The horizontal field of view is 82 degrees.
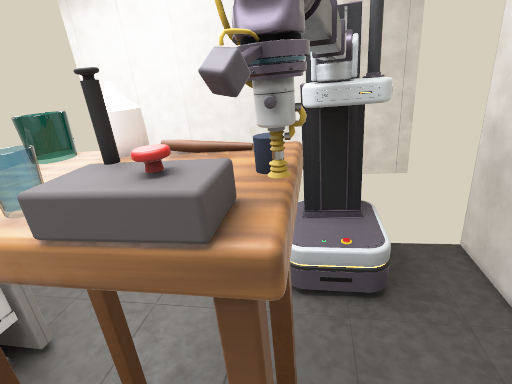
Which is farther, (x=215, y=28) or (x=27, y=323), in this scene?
(x=215, y=28)

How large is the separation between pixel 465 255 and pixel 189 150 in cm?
163.2

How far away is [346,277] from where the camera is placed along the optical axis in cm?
130.5

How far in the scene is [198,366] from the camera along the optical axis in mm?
1091

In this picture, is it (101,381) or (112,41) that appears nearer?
(101,381)

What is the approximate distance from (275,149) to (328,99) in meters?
0.96

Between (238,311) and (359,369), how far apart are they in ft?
3.09

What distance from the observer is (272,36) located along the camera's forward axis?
243 mm

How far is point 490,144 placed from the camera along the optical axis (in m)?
1.34

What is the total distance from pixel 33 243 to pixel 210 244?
7.19 inches

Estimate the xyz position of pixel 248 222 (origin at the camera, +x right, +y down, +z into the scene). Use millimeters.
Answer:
(-7, 29, 280)

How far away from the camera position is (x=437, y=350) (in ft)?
3.49

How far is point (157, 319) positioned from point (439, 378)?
1.11 meters

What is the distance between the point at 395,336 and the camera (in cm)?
113.3

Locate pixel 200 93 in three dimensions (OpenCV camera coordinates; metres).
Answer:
(-0.538, -0.954, 2.853)

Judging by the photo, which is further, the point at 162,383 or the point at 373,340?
the point at 373,340

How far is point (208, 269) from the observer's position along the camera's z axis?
25.5 centimetres

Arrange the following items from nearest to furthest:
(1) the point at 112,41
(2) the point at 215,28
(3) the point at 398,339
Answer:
1. (3) the point at 398,339
2. (2) the point at 215,28
3. (1) the point at 112,41

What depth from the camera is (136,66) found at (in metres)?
2.87

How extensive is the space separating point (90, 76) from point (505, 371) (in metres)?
1.39

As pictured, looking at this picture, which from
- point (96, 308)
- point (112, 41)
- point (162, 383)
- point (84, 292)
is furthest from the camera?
point (112, 41)

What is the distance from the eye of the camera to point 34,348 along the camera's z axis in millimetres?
1207

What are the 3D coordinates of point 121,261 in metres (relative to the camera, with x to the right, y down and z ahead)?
(-0.123, 0.064, 0.270)
